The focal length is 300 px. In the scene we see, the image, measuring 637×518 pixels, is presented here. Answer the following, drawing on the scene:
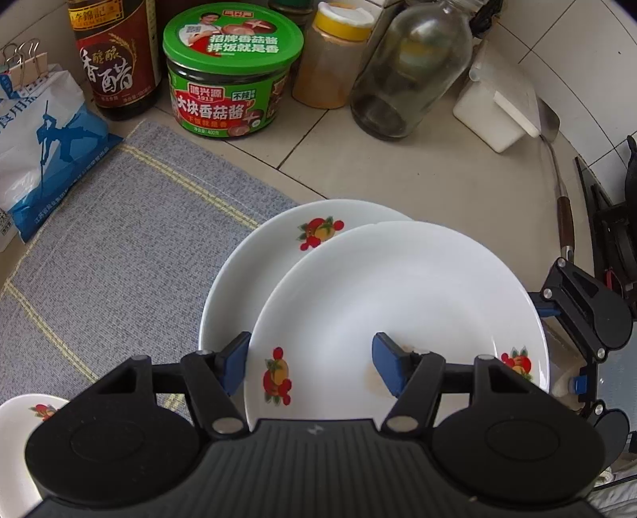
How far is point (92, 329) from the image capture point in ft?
0.481

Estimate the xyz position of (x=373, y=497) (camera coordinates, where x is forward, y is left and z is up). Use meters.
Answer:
(0.039, -0.010, -0.040)

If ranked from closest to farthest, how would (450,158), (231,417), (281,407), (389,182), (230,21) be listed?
1. (231,417)
2. (281,407)
3. (230,21)
4. (389,182)
5. (450,158)

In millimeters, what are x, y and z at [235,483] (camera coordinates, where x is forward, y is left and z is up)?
(42, 15, -39)

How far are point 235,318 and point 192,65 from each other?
15.6 cm

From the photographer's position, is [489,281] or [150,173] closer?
[489,281]

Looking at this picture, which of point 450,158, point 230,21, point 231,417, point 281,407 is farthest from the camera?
point 450,158

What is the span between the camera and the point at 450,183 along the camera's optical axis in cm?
26.7

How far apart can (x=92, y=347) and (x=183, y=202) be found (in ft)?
0.382

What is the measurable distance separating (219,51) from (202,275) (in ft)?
0.482

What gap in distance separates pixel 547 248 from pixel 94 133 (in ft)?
1.589

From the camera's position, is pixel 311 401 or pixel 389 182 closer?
pixel 311 401

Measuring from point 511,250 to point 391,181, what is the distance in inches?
6.10

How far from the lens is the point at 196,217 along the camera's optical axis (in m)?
0.187

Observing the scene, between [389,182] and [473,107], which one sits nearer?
[389,182]

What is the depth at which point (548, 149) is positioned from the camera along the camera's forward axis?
40.1cm

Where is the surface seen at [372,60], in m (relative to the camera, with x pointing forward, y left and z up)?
(0.199, -0.047, 0.172)

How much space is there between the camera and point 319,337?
0.154m

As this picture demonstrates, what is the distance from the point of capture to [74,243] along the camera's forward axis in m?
0.157

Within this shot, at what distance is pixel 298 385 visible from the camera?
0.466 ft

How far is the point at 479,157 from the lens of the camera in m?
0.300

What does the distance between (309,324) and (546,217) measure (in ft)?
1.225

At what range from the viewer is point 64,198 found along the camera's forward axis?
0.161m
